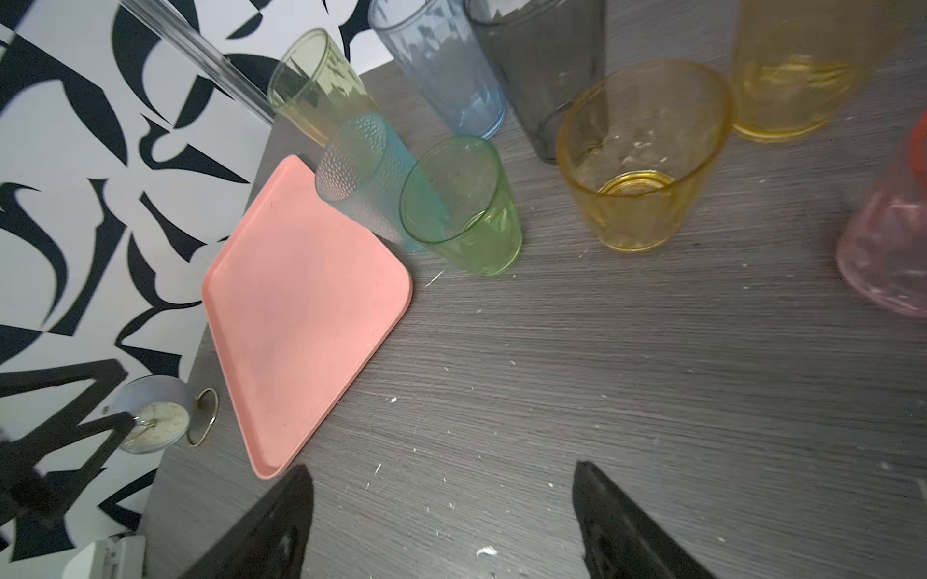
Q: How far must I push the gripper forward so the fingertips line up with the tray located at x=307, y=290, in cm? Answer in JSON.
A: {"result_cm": 32.1}
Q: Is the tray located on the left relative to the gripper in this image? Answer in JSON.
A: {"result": true}
